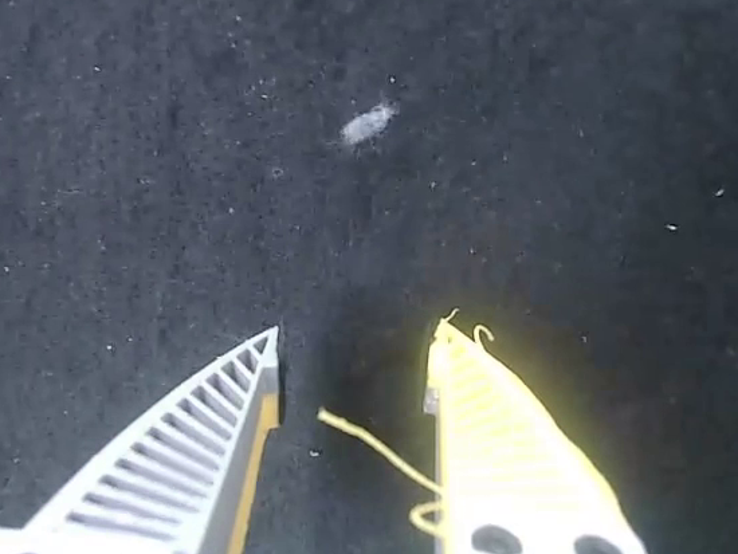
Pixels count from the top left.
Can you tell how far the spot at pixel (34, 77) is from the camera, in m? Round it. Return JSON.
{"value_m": 0.16}

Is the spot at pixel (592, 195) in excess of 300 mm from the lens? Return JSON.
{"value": false}

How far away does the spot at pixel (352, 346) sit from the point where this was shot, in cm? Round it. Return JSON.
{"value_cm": 14}

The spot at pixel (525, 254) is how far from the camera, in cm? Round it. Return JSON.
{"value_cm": 14}

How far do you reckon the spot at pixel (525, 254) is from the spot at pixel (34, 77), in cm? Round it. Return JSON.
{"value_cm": 13}

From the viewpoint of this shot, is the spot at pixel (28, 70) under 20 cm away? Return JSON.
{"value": true}

